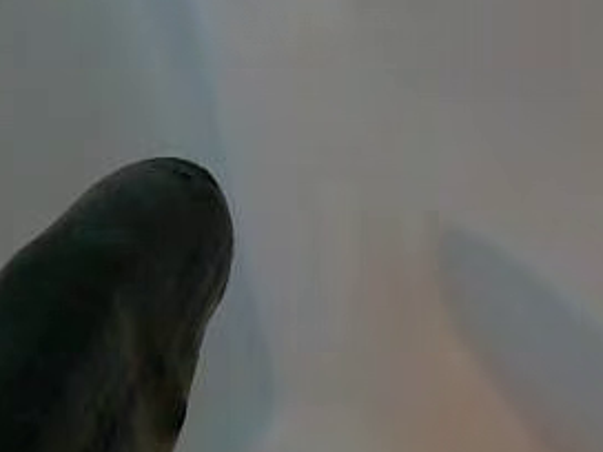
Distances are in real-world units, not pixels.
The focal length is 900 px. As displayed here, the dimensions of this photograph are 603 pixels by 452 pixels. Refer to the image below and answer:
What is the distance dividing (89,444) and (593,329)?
8.0 cm

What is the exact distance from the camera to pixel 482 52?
11.3 centimetres

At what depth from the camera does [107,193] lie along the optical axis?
8.9cm

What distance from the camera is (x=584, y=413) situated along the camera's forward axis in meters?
0.134

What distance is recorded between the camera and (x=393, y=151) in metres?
0.133

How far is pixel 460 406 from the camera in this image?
151mm

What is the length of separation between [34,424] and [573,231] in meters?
0.077

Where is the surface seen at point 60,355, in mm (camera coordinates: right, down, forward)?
(-17, 9, 69)

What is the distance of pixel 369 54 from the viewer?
126 mm

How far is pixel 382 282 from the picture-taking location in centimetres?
14.8

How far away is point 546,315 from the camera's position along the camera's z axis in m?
0.130

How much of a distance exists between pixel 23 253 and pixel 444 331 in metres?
0.081

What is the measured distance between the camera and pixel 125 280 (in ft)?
0.254

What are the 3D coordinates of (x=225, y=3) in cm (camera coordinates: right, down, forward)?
(-1.1, -3.4, 13.7)

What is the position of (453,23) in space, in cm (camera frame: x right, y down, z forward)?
(2.0, -2.6, 11.4)

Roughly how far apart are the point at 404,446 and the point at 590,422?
0.132 feet
